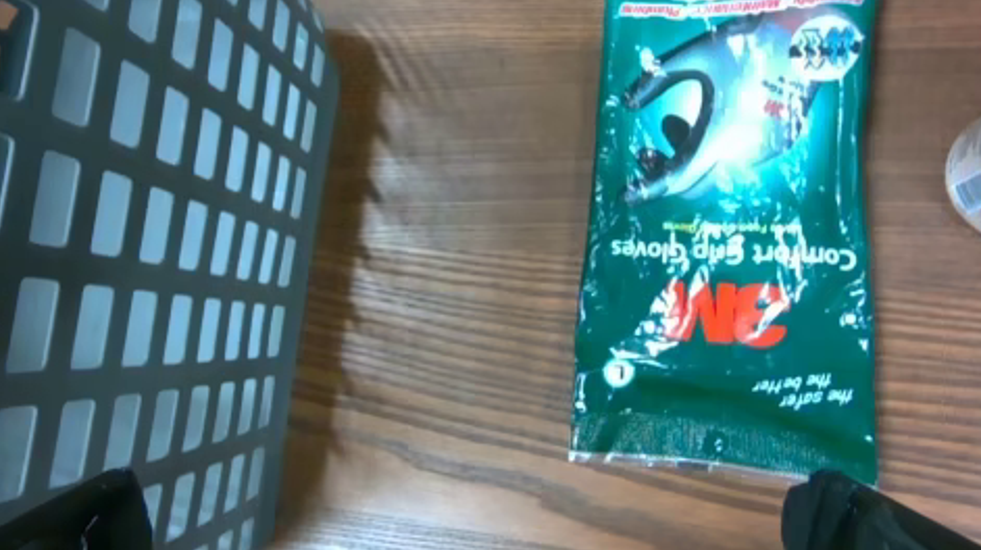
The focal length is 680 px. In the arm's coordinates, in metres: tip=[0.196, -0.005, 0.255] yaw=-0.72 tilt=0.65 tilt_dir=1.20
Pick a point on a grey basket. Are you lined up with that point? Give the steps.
Grey basket: at (80, 109)
Where the gripper would land if lowered vertically: (600, 408)
Error right in the image ≈ -0.134 m
Error up in the image ≈ 0.094 m
Image right, in the arm's axes = (cos(yaw), sin(yaw)) = (cos(-0.72), sin(-0.72)) = (0.752, -0.659)
Image up, in the arm's axes = (-sin(yaw), cos(yaw)) = (0.659, 0.752)
Move = error right * image right + error up * image up = -0.134 * (0.752, -0.659) + 0.094 * (0.659, 0.752) = (-0.039, 0.159) m
New position = tip + move = (0.196, -0.005) + (-0.039, 0.159) = (0.157, 0.154) m
Length of the move = sqrt((-0.039)^2 + 0.159^2) = 0.164 m
Lined up (within 0.02 m)? 0.164 >= 0.02, so no
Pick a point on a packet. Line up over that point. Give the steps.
Packet: at (727, 294)
Where the gripper would land if lowered vertically: (600, 408)
Error right in the image ≈ 0.062 m
Error up in the image ≈ 0.056 m
Image right, in the arm's axes = (cos(yaw), sin(yaw)) = (cos(-0.72), sin(-0.72)) = (0.752, -0.659)
Image up, in the arm's axes = (-sin(yaw), cos(yaw)) = (0.659, 0.752)
Move = error right * image right + error up * image up = 0.062 * (0.752, -0.659) + 0.056 * (0.659, 0.752) = (0.084, 0.001) m
New position = tip + move = (0.196, -0.005) + (0.084, 0.001) = (0.280, -0.004) m
Length of the move = sqrt(0.084^2 + 0.001^2) = 0.084 m
Lined up already (within 0.02 m)? 0.084 >= 0.02, so no
